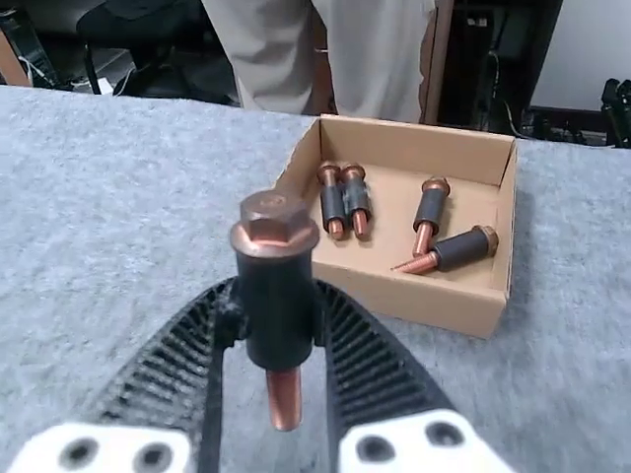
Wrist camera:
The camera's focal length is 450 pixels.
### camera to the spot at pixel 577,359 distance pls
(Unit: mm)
243

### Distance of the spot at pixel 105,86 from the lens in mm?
1841

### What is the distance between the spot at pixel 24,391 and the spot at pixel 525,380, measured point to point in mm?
287

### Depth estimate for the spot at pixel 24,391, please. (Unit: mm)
268

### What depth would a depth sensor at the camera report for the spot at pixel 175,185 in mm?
391

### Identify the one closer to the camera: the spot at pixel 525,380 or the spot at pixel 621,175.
spot at pixel 525,380

